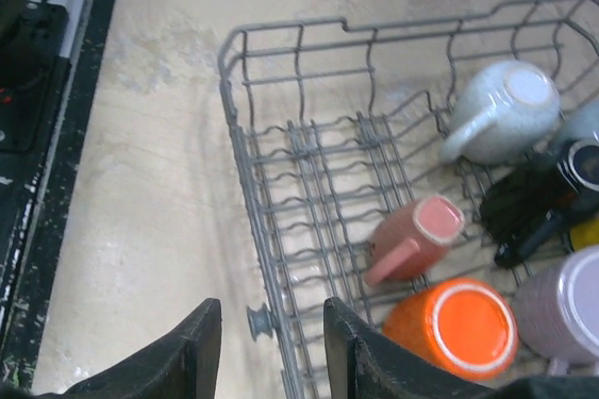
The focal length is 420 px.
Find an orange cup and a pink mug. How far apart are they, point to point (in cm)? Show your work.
Orange cup: pixel (458, 325), depth ~ 33.0 cm
Pink mug: pixel (415, 236), depth ~ 35.4 cm
Difference in the image plane ~ 7.6 cm
Depth difference = 35.4 - 33.0 = 2.4 cm
Distance = sqrt(difference in the image plane**2 + depth difference**2) = sqrt(7.6**2 + 2.4**2) = 8.0 cm
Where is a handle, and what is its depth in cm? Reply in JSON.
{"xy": [477, 125], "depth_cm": 40.7}
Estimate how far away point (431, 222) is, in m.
0.351
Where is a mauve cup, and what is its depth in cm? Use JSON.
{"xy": [560, 308], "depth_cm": 34.8}
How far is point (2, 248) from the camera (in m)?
0.414
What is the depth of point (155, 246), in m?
0.430
